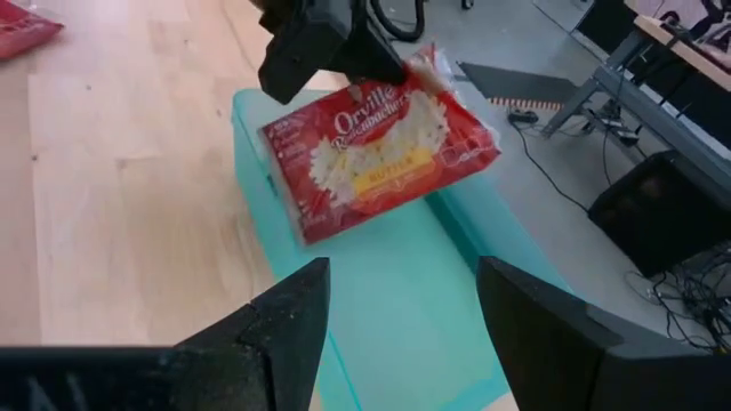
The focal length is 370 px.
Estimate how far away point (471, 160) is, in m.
0.268
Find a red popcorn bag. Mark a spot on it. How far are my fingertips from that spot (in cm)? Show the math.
Where the fingertips would meet: at (402, 271), depth ≈ 10.9 cm
Red popcorn bag: at (382, 142), depth ≈ 27.8 cm
Ahead = object depth − fingertip depth = 27.8 − 10.9 = 16.9 cm
Right of the fingertips ≈ 0.1 cm
Down from the fingertips ≈ -6.9 cm
Straight-line distance = √(ahead² + right² + down²) = √(16.9² + 0.1² + (-6.9)²) = 18.3 cm
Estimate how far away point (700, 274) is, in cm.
199.2
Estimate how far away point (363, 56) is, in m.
0.254
